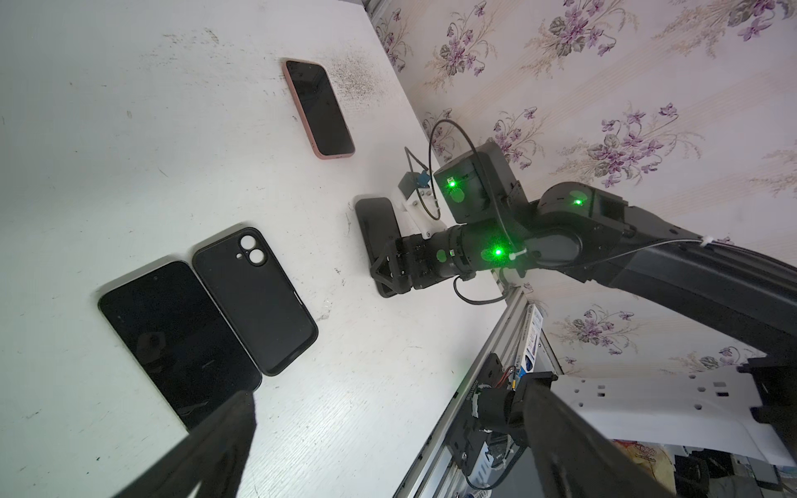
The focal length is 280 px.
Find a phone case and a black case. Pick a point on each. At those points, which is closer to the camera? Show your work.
Phone case: at (286, 73), depth ≈ 41.9 cm
Black case: at (253, 293), depth ≈ 31.5 cm
Compare the depths: 31.5 < 41.9
Closer: black case
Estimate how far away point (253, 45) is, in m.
0.402
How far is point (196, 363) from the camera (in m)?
0.267
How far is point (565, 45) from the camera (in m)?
0.497
